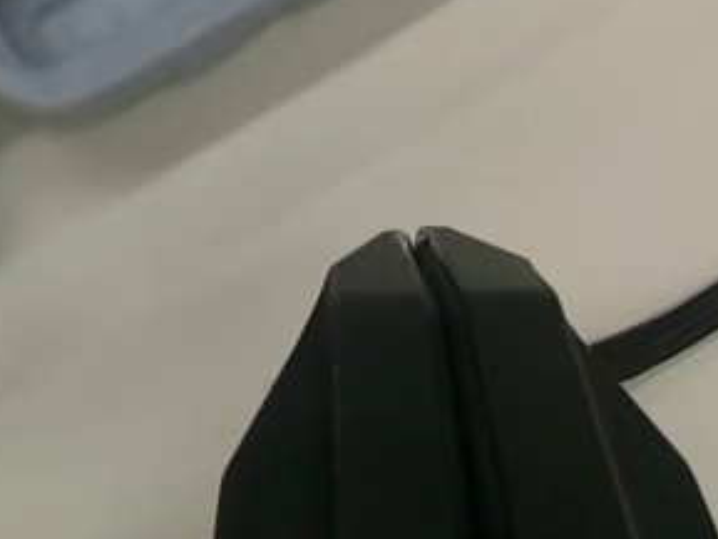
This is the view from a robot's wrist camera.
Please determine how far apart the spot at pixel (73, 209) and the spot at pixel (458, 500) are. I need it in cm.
11.3 cm
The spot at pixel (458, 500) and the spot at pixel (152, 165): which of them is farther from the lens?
the spot at pixel (152, 165)
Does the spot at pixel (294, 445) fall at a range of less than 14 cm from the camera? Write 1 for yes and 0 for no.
1
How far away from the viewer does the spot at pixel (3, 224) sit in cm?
15.8 cm
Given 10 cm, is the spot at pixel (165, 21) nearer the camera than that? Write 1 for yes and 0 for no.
0
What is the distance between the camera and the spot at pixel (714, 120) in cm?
16.7 cm
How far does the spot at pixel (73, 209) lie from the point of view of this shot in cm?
15.9 cm
